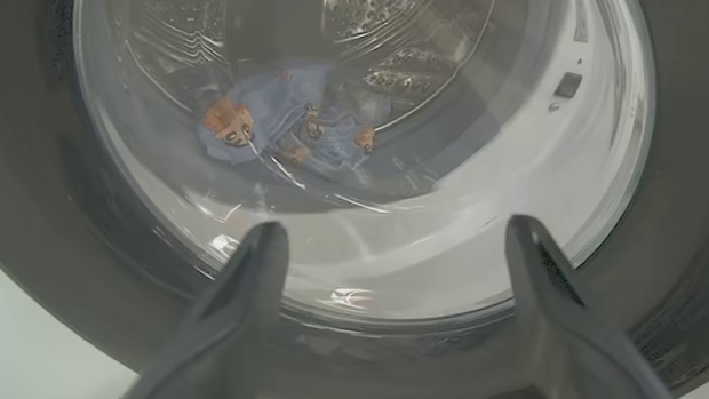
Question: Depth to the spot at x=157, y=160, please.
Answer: It's about 37.9 centimetres away.

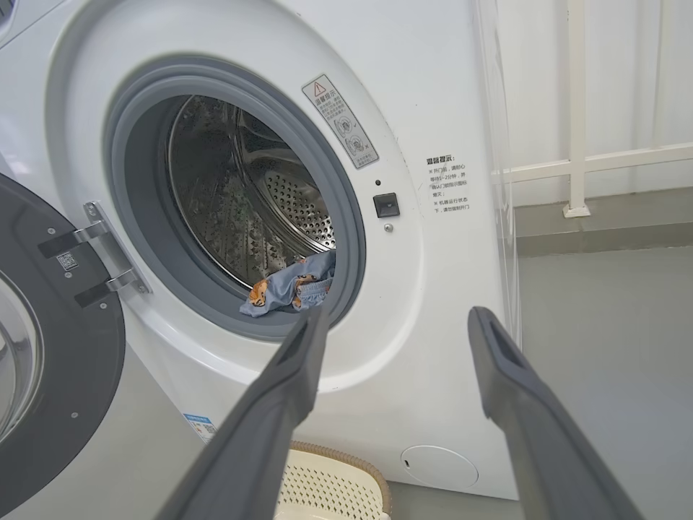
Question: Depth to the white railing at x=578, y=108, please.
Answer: It's about 81.0 centimetres away.

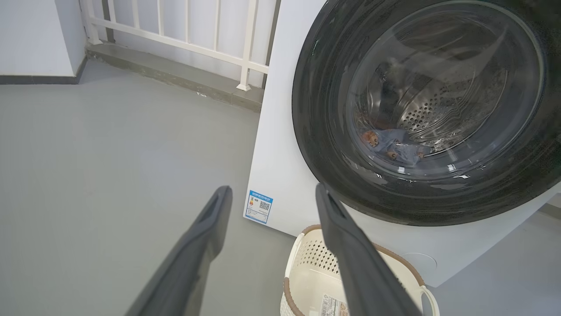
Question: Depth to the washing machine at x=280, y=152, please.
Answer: It's about 45.5 centimetres away.

